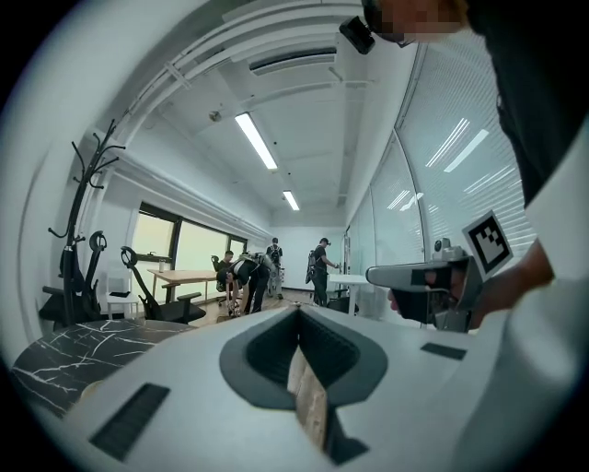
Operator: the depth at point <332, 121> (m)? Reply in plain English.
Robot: Close to 2.0 m.
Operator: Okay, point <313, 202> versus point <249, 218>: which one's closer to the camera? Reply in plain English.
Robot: Point <249, 218>.
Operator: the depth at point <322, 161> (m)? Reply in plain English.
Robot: 3.1 m or so.
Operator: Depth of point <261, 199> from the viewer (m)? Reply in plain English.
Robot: Roughly 5.1 m from the viewpoint.
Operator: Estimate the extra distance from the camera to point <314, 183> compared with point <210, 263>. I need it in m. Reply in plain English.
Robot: The gap is 0.8 m.
